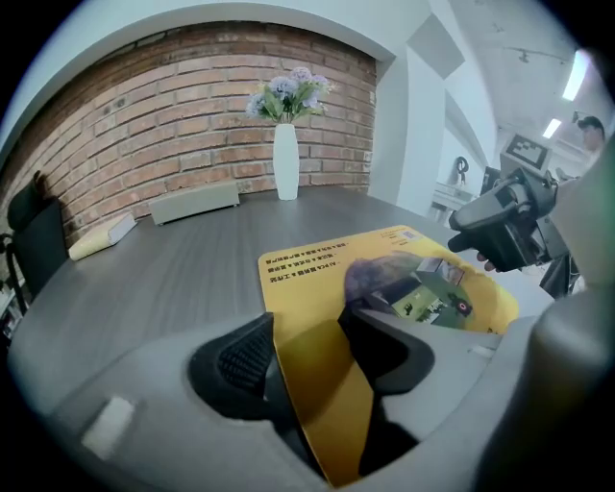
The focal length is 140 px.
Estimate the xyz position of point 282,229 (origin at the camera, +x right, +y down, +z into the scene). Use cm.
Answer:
(-4.9, -2.4, 25.5)

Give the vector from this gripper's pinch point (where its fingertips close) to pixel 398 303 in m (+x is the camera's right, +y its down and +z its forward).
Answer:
(0.076, 0.005, 0.011)

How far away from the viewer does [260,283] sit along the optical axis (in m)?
0.15

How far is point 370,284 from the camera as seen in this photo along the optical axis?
0.471 ft

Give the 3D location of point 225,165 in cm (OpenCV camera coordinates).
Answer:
(-30.1, -27.2, 43.5)

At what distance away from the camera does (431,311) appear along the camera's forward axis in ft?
0.35

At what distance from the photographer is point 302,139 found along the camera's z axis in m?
0.50

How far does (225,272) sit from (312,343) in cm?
12.8

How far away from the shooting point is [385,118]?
1.700ft

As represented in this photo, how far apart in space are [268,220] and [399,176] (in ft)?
2.05

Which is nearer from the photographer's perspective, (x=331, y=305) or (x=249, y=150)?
(x=331, y=305)

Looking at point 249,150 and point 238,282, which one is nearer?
point 238,282

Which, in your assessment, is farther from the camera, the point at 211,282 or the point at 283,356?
the point at 211,282

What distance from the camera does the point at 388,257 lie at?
0.18m

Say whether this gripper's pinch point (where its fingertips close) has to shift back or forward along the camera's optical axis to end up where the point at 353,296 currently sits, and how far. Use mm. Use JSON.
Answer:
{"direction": "forward", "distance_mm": 22}

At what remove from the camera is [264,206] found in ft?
1.23

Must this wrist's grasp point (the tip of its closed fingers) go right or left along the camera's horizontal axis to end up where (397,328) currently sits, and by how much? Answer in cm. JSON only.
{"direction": "right", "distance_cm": 3.3}

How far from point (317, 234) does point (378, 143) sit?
2.283ft

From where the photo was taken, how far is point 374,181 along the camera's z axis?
0.71 m

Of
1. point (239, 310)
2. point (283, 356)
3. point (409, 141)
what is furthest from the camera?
point (409, 141)

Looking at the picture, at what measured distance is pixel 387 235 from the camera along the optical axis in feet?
0.77

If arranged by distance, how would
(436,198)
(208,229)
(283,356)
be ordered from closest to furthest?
(283,356)
(208,229)
(436,198)

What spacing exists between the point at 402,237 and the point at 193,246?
0.36 meters

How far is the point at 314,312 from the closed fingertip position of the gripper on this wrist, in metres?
0.01

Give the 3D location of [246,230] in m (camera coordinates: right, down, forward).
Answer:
(-0.118, -0.023, 0.254)

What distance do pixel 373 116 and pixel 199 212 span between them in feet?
2.81

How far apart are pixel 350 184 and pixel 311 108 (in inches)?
17.44
